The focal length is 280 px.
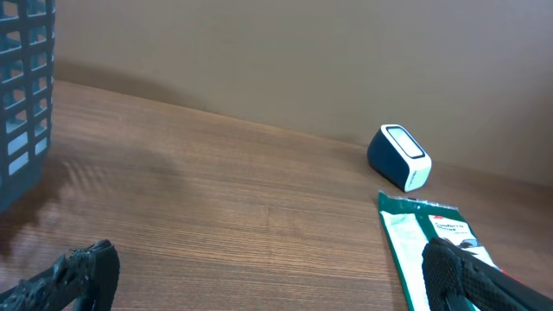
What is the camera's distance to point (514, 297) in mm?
60

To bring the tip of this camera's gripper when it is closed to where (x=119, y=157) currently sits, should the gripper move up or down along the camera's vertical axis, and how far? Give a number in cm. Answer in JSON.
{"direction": "up", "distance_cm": 3.2}

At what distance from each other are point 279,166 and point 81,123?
0.322 metres

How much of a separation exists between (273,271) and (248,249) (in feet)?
0.125

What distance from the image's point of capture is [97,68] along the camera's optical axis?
55.1cm

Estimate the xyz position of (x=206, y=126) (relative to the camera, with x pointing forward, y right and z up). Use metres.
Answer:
(0.544, -0.137, 0.058)

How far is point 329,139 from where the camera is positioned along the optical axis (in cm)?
65.7

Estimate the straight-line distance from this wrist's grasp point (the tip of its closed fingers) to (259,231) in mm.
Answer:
257

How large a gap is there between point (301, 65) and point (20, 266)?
51.5 centimetres

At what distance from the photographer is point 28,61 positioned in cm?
24.0

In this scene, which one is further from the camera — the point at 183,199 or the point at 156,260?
the point at 183,199

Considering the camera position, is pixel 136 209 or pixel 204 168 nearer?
pixel 136 209

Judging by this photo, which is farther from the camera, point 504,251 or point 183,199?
point 504,251

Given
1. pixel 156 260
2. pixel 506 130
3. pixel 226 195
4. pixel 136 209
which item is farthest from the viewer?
pixel 506 130

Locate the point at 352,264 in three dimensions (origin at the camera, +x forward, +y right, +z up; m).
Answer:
(0.340, 0.091, -0.132)

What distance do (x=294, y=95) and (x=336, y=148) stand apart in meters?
0.150

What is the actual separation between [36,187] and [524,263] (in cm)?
68.9

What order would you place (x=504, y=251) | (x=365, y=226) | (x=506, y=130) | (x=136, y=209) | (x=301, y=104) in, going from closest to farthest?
(x=136, y=209), (x=365, y=226), (x=504, y=251), (x=301, y=104), (x=506, y=130)

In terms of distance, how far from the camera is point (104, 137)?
16.53 inches

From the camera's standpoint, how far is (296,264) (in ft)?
1.038

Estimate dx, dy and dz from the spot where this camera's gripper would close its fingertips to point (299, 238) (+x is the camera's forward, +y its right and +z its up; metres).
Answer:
(0.259, 0.029, -0.069)

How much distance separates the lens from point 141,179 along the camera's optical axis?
36.5 centimetres

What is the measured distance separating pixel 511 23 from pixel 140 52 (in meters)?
0.744

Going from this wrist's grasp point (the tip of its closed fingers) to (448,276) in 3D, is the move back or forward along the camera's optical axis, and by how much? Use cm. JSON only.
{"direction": "back", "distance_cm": 1.9}

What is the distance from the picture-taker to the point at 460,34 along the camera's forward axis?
0.566 m

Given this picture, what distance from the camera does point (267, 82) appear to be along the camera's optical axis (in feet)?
1.934

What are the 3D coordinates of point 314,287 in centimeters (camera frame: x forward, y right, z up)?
(29.7, 4.0, -13.9)
